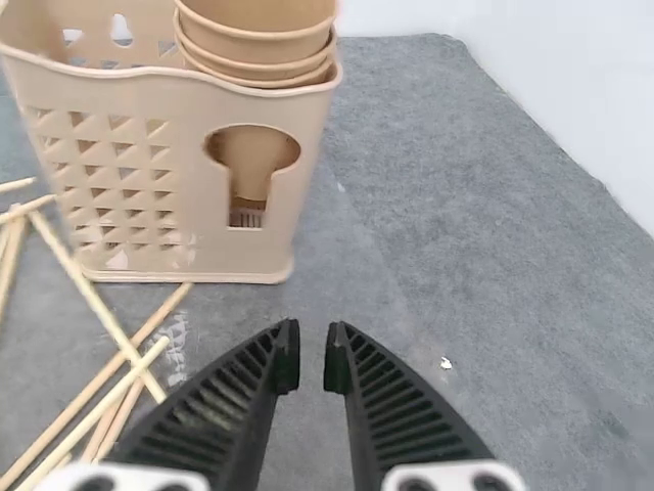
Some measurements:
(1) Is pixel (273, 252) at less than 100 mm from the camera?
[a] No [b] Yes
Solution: [a] No
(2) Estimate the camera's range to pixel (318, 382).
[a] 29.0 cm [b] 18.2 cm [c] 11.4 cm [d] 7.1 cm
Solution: [a] 29.0 cm
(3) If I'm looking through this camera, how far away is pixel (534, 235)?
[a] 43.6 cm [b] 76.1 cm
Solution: [a] 43.6 cm
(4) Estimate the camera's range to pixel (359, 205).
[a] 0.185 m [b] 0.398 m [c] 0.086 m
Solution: [b] 0.398 m
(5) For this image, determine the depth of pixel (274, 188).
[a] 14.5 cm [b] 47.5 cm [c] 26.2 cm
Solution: [c] 26.2 cm
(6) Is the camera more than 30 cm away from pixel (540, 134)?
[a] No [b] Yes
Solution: [b] Yes
